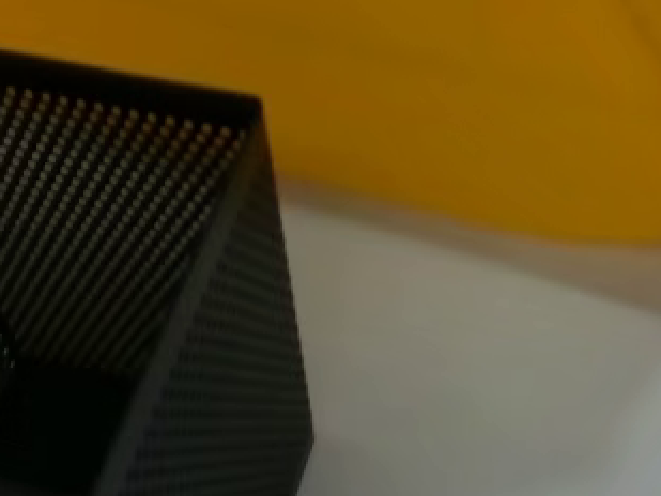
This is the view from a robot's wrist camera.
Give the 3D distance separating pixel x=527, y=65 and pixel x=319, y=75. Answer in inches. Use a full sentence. The real-world distance between pixel x=527, y=65 and pixel x=319, y=75 is approximately 2.0 inches.
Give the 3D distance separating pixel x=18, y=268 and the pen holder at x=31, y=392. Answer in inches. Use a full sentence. The real-world distance between pixel x=18, y=268 and the pen holder at x=31, y=392 is approximately 1.6 inches.
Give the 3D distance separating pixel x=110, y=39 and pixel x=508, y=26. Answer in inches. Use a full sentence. The real-world distance between pixel x=110, y=39 and pixel x=508, y=26 is approximately 4.0 inches.
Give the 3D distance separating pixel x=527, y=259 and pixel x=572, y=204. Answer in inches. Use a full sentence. The real-world distance between pixel x=527, y=259 and pixel x=572, y=204 is approximately 0.9 inches.
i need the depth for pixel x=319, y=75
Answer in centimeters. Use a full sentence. The distance between the lens and pixel x=319, y=75 is 28.7 centimeters.
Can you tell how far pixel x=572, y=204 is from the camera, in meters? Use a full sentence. Pixel x=572, y=204 is at a depth of 0.295 meters.
